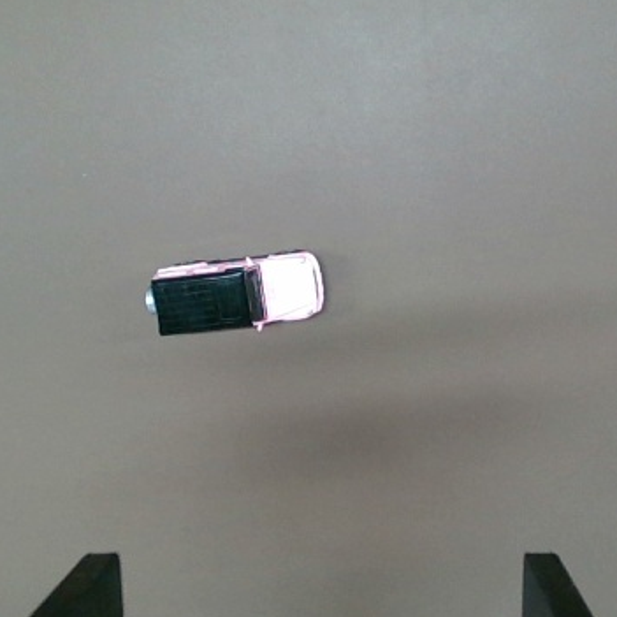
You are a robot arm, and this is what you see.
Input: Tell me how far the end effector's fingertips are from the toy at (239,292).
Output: 348 millimetres
